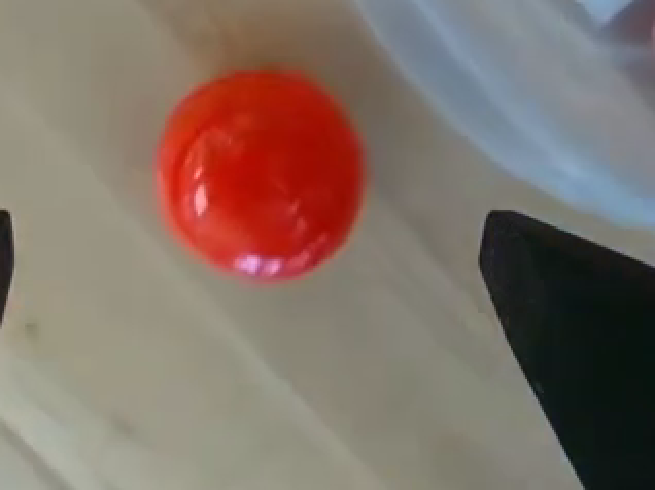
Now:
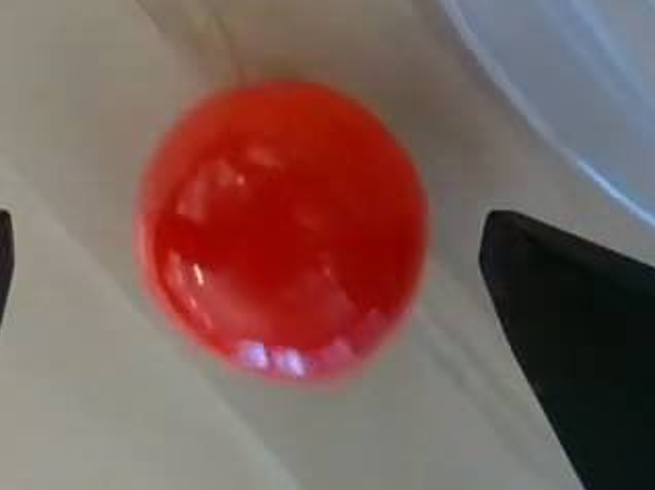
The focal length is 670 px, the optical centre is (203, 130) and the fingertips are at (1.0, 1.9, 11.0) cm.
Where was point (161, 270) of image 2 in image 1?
[176, 201]
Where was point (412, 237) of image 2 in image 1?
[355, 183]
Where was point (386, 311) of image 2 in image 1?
[336, 234]
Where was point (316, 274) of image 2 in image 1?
[285, 210]
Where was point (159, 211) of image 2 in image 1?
[174, 168]
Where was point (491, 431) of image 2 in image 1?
[417, 322]
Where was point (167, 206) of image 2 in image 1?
[180, 166]
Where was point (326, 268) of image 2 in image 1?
[292, 206]
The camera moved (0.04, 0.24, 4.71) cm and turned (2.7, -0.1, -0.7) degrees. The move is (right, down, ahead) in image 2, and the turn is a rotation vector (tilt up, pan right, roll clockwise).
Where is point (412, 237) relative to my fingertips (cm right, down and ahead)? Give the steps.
Match in image 1: (355, 183)
Lens distortion: small
Without the rotation = (355, 183) rotated by (-2.7, 0.1, 0.7) degrees = (356, 217)
Parallax in x = 356 - 412 = -56 px
Pixels from centre = 356 - 203 = 153 px
Depth = (focal length * move right - pixels from centre * move ahead) / parallax = (670 * 0.04 - 153 * 4.71) / (-56) = (26.8 - 720.63) / (-56) = -693.83 / (-56) = 12.4 cm
Right of the camera = (x - centre x) * depth / focal length = (412 - 203) * 12.4 / 670 = 3.9 cm
Down from the camera = (y - centre y) * depth / focal length = (237 - 130) * 12.4 / 670 = 2.0 cm
From the fingertips = (right, down, depth) - fingertips = (3.9, 2.0, 12.4) - (1.0, 1.9, 11.0) = (2.9, 0.1, 1.4) cm
Between the fingers? maybe
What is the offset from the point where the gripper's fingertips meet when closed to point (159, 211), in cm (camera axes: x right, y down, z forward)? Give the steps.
Match in image 1: (174, 168)
Lens distortion: small, but the shift is too small to rely on once the turn is undone
Estimated depth ~ 11.5 cm
Right of the camera = (x - centre x) * depth / focal length = (159 - 203) * 11.5 / 670 = -0.8 cm
Down from the camera = (y - centre y) * depth / focal length = (211 - 130) * 11.5 / 670 = 1.4 cm
From the fingertips = (right, down, depth) - fingertips = (-0.8, 1.4, 11.5) - (1.0, 1.9, 11.0) = (-1.8, -0.5, 0.5) cm
Between the fingers? maybe
